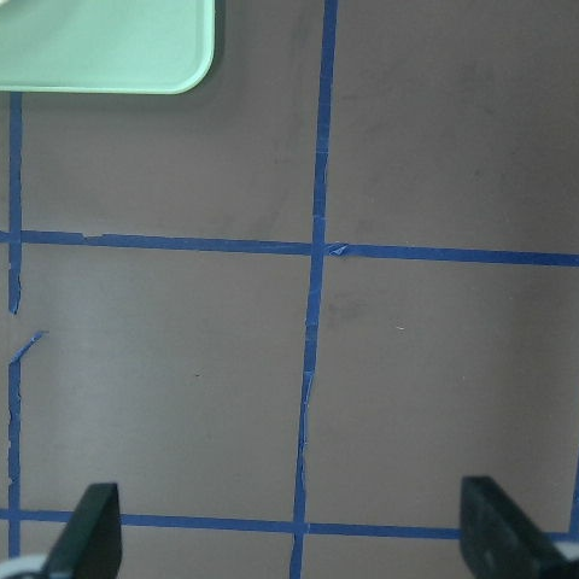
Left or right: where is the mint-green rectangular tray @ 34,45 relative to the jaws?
Horizontally, the mint-green rectangular tray @ 34,45 is offset from the gripper to the left.
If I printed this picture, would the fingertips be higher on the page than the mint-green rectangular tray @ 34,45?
No.
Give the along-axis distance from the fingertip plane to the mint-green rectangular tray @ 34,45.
The mint-green rectangular tray @ 34,45 lies ahead of the gripper tips, along the gripper axis, by 11.5 in.
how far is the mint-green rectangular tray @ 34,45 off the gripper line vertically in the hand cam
In the end effector frame, the vertical misalignment between the approach axis and the mint-green rectangular tray @ 34,45 is 8.6 in up.
